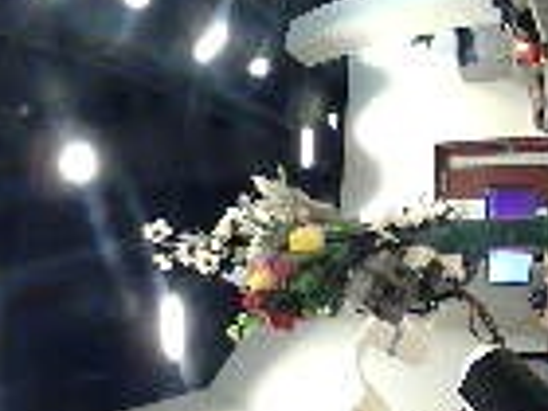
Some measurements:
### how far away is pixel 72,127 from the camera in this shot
2.30 metres

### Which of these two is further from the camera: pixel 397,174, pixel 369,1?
Pixel 397,174

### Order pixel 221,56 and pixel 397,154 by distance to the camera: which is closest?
Pixel 221,56

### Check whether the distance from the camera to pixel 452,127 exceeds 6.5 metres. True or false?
False

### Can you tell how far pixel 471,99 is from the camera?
3.70 metres

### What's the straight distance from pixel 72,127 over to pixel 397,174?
4.02 metres

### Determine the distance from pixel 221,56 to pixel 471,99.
3.50 metres

